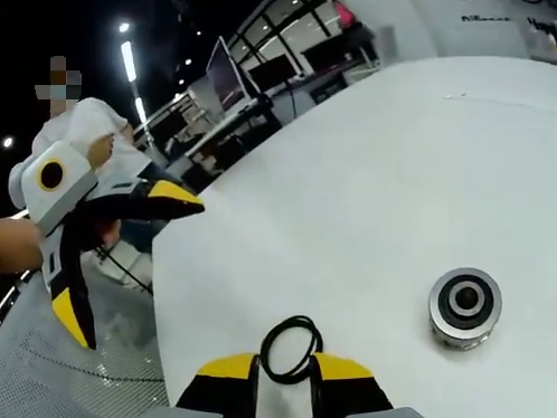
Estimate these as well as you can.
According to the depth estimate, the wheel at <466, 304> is 8.0 centimetres from the camera.
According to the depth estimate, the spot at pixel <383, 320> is 11.9 centimetres from the camera.
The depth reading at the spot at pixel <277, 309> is 16.9 centimetres.
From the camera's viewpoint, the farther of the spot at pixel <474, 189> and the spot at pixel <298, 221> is the spot at pixel <298, 221>.
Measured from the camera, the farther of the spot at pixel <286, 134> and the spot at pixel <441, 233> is the spot at pixel <286, 134>.
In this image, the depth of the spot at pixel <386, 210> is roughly 19.0 centimetres.
